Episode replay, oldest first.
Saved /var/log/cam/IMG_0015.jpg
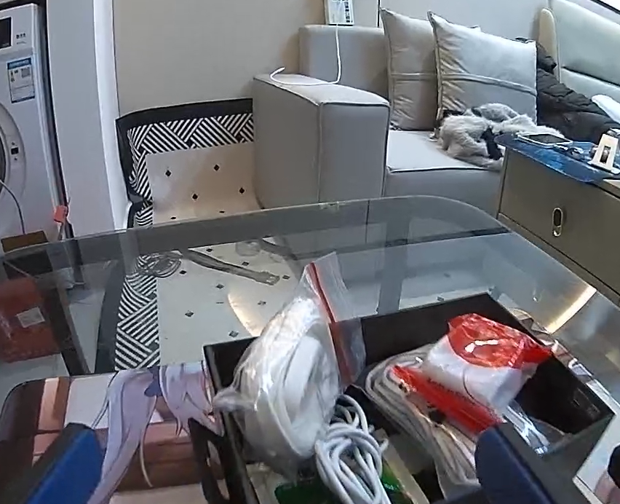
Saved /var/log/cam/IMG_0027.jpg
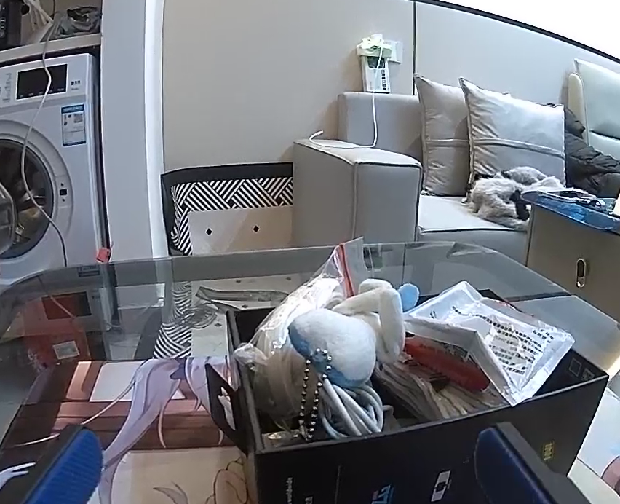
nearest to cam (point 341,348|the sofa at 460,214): point 341,348
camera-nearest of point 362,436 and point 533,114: point 362,436
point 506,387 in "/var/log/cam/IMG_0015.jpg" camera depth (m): 0.194
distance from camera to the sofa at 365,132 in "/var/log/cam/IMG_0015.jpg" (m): 1.042
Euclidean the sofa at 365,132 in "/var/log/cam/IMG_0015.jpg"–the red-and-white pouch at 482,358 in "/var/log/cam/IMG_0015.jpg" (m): 0.903
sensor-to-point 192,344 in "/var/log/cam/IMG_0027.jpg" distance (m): 0.356
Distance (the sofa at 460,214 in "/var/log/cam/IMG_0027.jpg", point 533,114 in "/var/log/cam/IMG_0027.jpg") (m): 0.586
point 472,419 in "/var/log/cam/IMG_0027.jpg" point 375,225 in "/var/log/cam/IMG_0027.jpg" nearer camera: point 472,419 in "/var/log/cam/IMG_0027.jpg"
